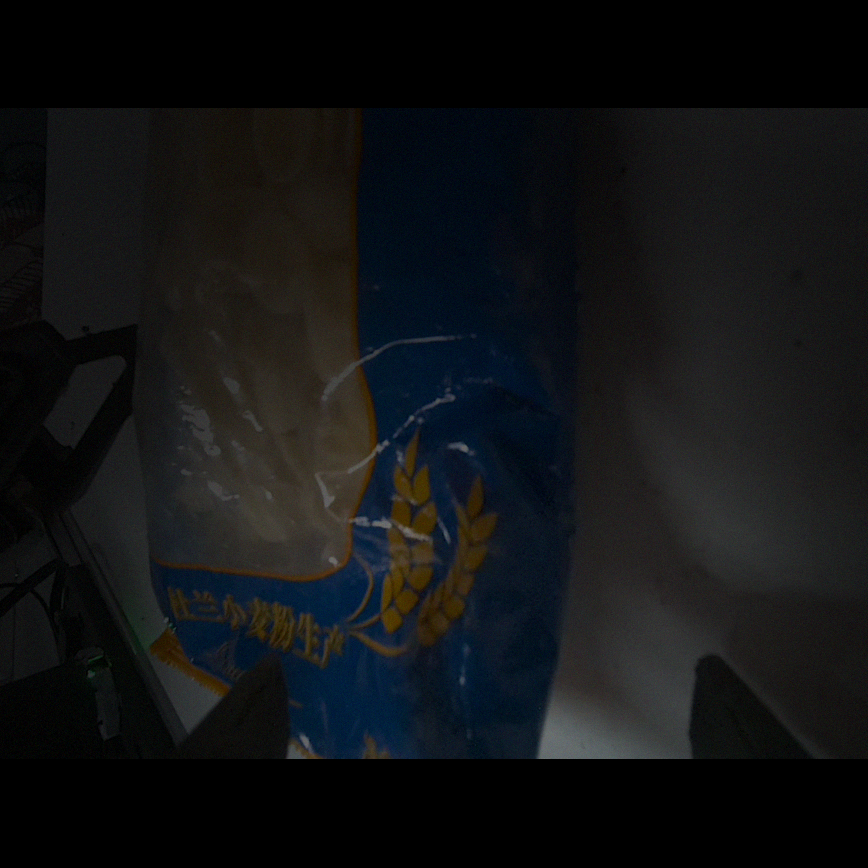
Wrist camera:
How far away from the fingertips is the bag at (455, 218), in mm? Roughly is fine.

approx 74 millimeters

